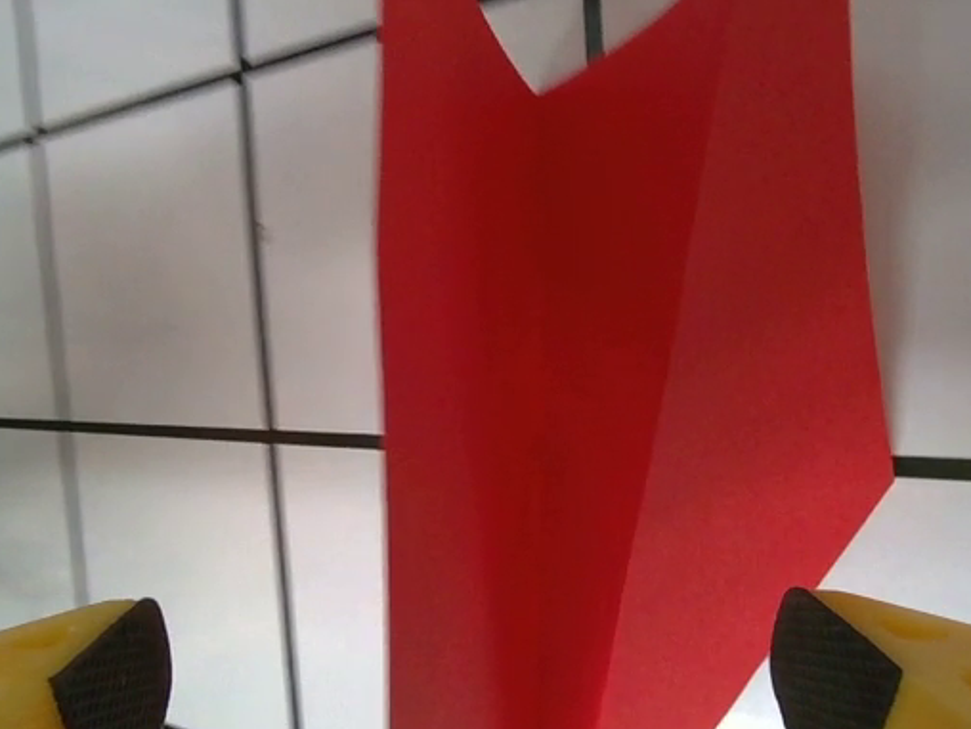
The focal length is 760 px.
The side of the gripper that the thin red creased paper sheet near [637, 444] is on is the right.
